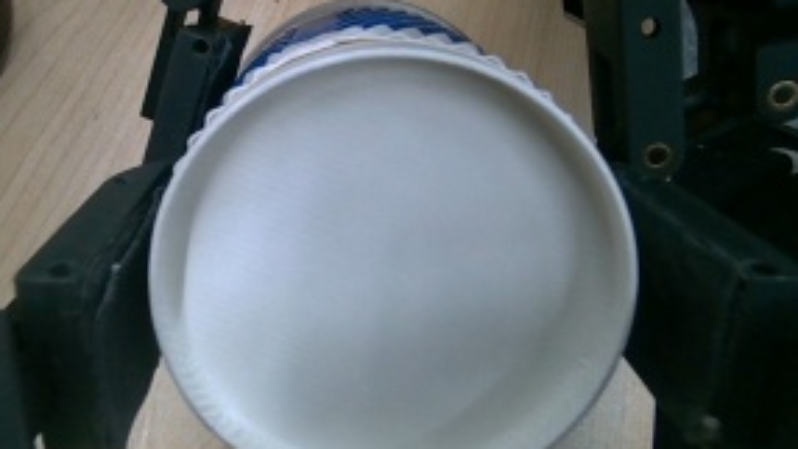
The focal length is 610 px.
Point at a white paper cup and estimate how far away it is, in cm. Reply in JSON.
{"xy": [394, 269], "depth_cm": 7.1}
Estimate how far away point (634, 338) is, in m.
0.080
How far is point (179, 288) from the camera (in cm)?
7.2
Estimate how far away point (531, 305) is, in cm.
7.1
